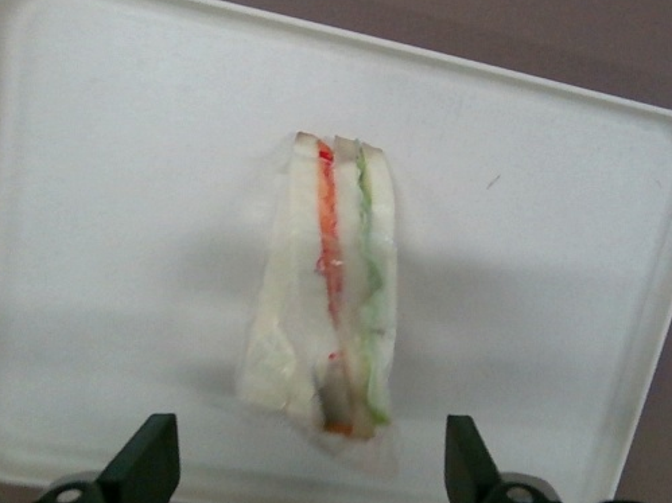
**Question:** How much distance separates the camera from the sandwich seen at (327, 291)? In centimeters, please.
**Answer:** 21.8cm.

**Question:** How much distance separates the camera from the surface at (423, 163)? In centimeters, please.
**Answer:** 27.7cm.

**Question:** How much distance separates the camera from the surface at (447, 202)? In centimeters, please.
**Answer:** 28.1cm.

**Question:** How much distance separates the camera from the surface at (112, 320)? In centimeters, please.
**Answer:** 28.3cm.

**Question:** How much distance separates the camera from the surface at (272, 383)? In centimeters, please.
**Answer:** 23.7cm.

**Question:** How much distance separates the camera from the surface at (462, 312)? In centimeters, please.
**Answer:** 29.2cm.

